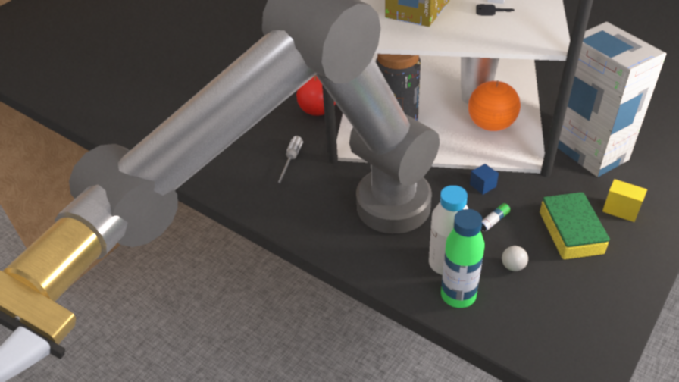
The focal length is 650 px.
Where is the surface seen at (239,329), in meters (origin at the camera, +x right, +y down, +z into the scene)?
(-0.266, 0.369, 1.744)

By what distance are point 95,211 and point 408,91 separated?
1.656 feet

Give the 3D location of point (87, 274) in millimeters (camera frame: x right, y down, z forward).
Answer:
(-735, 244, 1905)

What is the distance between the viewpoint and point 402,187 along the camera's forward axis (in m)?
0.844

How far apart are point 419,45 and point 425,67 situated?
0.302 metres

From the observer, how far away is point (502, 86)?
96.9cm

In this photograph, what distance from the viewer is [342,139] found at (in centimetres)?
101.2

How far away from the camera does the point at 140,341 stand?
1.733 m

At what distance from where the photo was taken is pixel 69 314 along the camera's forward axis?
0.567 m

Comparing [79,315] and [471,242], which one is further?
[79,315]

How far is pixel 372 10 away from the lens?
603mm

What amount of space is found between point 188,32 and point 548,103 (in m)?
0.690

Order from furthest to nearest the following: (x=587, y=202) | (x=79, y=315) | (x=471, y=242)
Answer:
(x=79, y=315) → (x=587, y=202) → (x=471, y=242)

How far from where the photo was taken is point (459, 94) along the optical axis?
107.9cm

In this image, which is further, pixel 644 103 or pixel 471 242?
pixel 644 103

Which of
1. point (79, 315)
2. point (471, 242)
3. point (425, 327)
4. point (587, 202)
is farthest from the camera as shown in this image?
point (79, 315)

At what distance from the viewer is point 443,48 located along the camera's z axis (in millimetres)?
832

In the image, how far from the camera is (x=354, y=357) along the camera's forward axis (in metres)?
1.667

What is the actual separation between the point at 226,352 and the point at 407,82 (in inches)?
40.20

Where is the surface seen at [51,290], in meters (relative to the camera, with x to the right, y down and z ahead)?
(-0.254, 0.088, 0.575)

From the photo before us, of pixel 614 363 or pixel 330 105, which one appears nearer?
pixel 614 363

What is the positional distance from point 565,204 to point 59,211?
4.486 ft

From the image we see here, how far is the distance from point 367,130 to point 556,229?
11.39 inches
